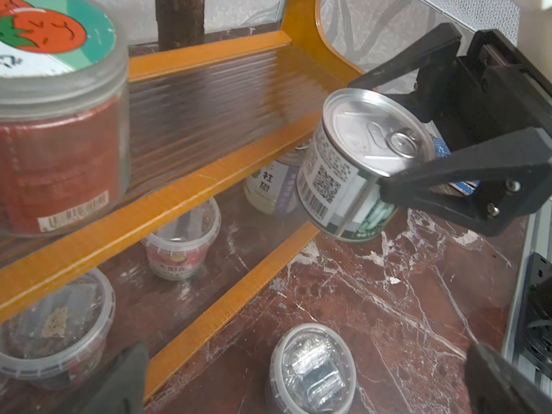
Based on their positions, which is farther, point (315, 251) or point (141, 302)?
point (315, 251)

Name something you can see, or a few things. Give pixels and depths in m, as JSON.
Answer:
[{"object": "tin", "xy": [347, 171], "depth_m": 0.177}]

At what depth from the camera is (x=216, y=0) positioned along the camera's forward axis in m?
0.684

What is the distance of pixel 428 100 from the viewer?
22.2 cm

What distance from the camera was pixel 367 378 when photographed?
1.107 feet

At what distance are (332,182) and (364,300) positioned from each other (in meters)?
0.245

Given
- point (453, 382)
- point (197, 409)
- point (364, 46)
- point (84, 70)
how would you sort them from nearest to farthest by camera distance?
point (84, 70) < point (197, 409) < point (453, 382) < point (364, 46)

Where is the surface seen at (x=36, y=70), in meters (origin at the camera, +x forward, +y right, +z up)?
(0.123, -0.086, 0.047)

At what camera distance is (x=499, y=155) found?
0.484 feet

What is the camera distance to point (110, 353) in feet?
0.964

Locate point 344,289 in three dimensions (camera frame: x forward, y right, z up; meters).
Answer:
(0.391, 0.083, -0.090)

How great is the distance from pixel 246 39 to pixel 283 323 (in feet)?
0.955

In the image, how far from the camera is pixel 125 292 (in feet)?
1.063

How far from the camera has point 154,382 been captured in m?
0.270

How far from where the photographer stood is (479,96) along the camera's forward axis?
18.8 centimetres

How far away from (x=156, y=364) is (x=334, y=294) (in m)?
0.196

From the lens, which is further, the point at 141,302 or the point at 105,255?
the point at 141,302

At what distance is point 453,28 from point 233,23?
677 mm
